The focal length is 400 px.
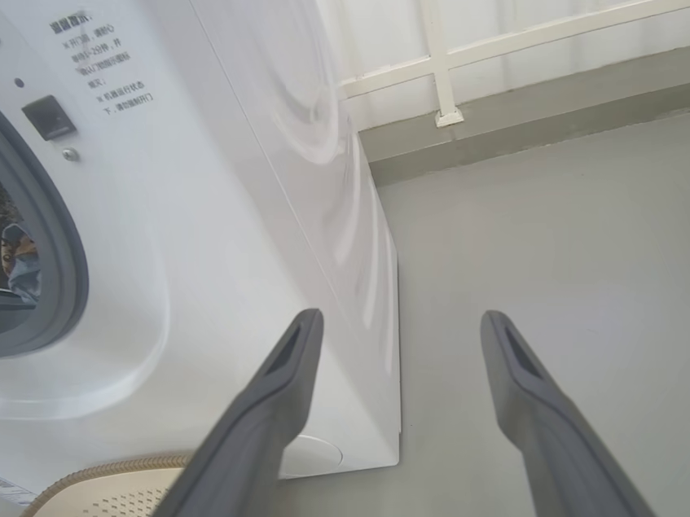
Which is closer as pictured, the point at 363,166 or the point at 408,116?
the point at 363,166

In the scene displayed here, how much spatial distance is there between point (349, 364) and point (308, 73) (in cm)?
31.7

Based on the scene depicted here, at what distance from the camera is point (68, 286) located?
34.7cm

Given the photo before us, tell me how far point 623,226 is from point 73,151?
796 millimetres

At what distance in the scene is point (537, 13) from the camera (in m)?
1.013

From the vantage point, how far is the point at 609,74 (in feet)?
3.487

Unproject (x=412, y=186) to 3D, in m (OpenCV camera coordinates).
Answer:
(0.183, -0.192, 1.078)

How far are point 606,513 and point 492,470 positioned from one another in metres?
0.471

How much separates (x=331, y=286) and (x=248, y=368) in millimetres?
104

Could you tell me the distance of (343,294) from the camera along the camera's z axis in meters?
0.405

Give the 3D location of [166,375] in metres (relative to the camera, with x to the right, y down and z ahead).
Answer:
(-0.164, 0.109, 0.378)

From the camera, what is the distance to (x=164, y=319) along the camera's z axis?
338 millimetres

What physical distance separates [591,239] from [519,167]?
0.346 m

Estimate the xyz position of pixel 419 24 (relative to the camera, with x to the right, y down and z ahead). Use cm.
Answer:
(19.8, -61.2, 106.8)

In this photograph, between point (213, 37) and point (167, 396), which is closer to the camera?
point (213, 37)

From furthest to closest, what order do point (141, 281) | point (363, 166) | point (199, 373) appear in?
point (363, 166) > point (199, 373) > point (141, 281)

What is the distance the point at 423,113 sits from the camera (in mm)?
1241

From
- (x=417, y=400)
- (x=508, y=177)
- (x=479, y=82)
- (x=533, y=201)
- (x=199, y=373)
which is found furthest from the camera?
(x=479, y=82)

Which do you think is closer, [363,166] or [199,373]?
[199,373]

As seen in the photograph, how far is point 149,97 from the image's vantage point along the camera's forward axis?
0.232 m

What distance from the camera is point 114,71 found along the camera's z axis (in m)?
0.226

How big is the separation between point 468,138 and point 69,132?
3.104ft

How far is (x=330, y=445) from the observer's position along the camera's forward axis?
44.1 centimetres
